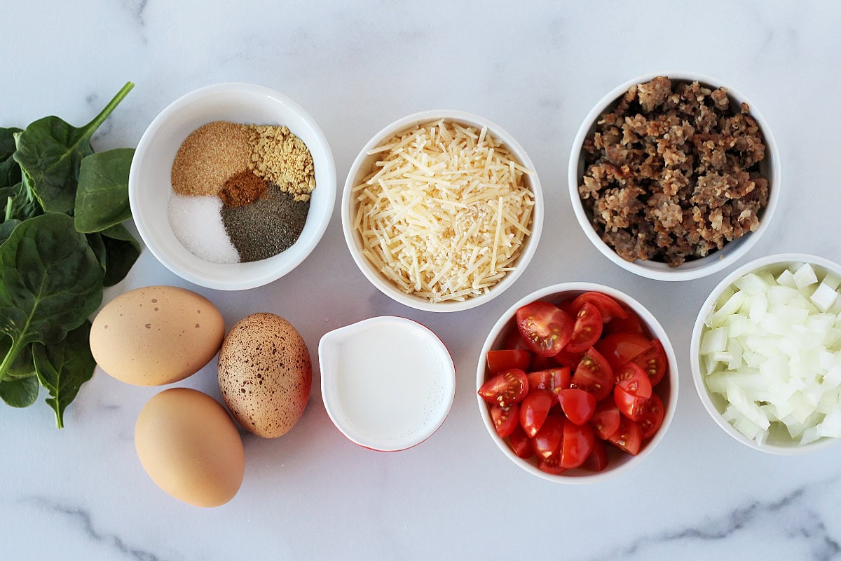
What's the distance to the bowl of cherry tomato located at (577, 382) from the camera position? Estimated at 406 mm.
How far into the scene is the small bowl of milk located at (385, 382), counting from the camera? Around 433 mm.
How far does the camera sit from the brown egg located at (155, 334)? 410 mm from the camera.
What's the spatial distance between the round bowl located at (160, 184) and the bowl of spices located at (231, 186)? They're about 33 mm apart.
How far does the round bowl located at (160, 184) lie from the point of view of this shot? 440 mm, roughly.
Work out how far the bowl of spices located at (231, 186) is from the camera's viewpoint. Around 434 mm.
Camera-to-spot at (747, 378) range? I'd say 411 mm.
